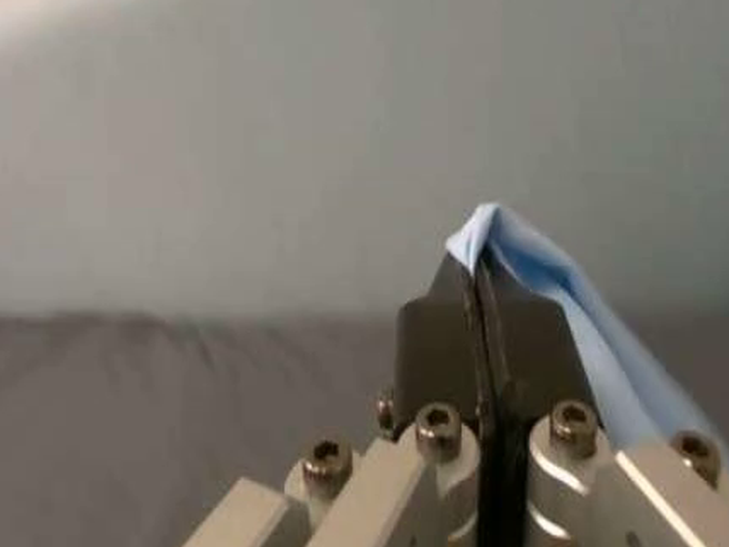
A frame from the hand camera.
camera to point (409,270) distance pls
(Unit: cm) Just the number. 64.6
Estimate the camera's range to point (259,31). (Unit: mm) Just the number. 586
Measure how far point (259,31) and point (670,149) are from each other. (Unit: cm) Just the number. 40.8
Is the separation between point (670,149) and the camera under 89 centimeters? Yep
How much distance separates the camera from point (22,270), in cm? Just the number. 98.2
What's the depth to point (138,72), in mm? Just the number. 679
